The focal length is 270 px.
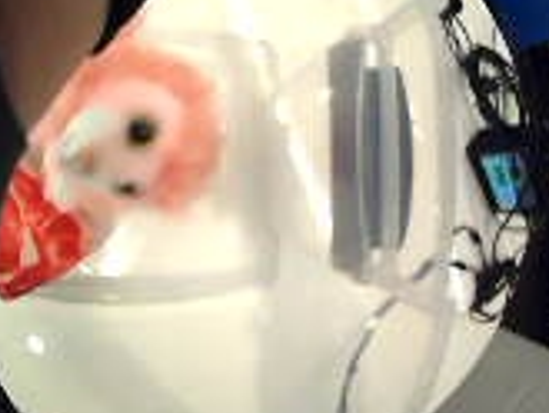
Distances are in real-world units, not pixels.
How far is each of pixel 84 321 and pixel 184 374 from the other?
4.60 inches

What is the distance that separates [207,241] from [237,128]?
98 millimetres

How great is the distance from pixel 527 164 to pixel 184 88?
0.39 meters

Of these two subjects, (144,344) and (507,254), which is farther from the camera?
(507,254)

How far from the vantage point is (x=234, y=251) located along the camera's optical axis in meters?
0.24

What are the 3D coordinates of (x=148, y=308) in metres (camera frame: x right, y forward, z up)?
(-0.117, 0.232, -0.100)

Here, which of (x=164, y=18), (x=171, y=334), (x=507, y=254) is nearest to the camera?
(x=164, y=18)

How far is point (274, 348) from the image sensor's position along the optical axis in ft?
0.90

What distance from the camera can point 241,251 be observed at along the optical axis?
9.41 inches

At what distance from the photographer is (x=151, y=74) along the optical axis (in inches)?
7.24

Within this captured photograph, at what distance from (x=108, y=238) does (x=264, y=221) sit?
0.14 meters

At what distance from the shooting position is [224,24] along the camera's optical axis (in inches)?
7.46

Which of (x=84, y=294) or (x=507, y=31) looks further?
(x=507, y=31)

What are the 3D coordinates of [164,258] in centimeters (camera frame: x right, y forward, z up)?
(-9.4, 22.5, -4.7)

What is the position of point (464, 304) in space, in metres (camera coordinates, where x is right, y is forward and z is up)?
(0.304, 0.367, -0.180)

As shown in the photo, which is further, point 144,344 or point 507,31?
point 507,31

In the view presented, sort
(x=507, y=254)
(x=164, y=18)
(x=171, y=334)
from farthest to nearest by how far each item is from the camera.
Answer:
(x=507, y=254) → (x=171, y=334) → (x=164, y=18)

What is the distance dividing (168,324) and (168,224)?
0.339ft

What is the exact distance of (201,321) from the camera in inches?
9.73

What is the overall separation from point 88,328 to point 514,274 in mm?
594

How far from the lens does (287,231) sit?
24.5 centimetres

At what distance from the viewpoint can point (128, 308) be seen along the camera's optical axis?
228mm

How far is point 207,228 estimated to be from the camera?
22.7 centimetres
